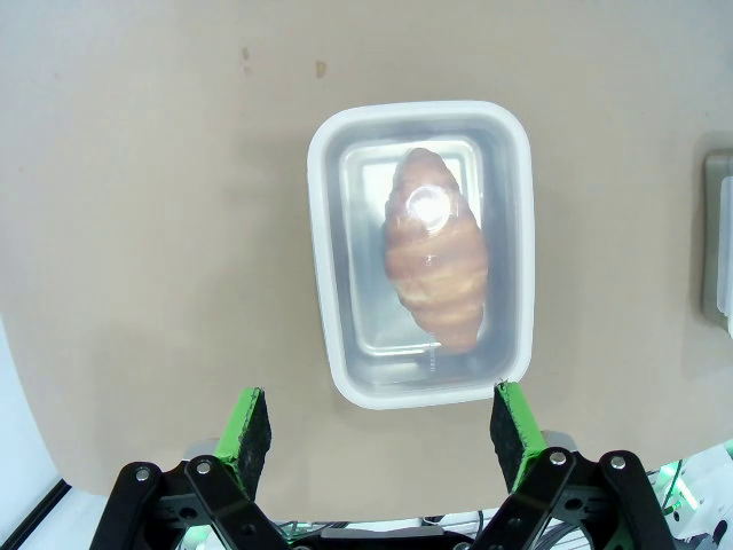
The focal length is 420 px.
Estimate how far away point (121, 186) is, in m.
0.292
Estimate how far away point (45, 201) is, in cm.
29.3
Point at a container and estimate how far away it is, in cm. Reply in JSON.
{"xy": [387, 366], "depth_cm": 32.7}
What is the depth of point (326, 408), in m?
0.337
